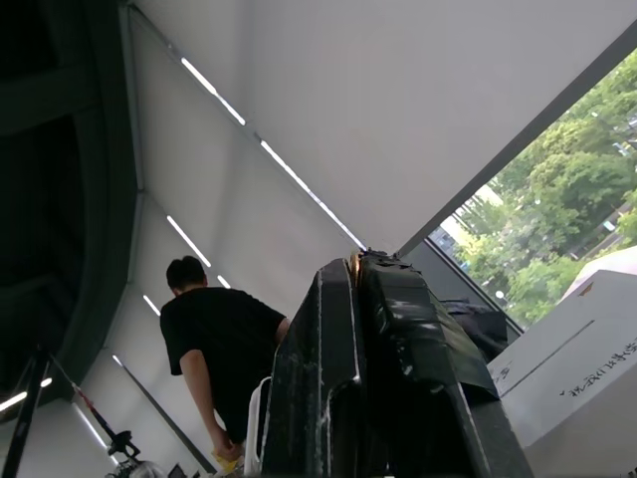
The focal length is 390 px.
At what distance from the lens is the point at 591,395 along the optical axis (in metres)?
0.156

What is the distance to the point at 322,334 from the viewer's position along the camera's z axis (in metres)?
0.060

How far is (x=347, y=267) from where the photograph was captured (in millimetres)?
85

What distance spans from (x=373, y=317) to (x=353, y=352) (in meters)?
0.013

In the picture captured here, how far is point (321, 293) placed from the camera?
2.71 inches

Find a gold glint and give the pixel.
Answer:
[353, 261]

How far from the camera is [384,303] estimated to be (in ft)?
0.223

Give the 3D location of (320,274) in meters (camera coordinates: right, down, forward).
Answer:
(0.002, 0.007, 0.077)

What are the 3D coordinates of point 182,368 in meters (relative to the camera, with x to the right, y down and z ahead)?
(-0.340, 0.339, 1.022)

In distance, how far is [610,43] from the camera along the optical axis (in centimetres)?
68.4

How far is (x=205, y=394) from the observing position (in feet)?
3.300

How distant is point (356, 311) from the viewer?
67mm
